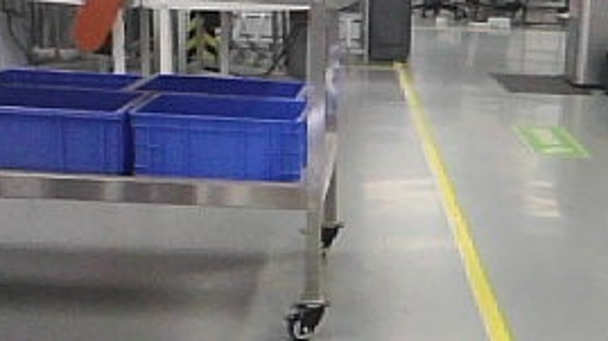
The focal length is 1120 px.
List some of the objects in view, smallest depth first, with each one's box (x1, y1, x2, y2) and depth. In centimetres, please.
1. blue plastic crate: [131, 93, 307, 183]; 268.1 cm
2. blue plastic crate: [136, 75, 307, 104]; 314.7 cm

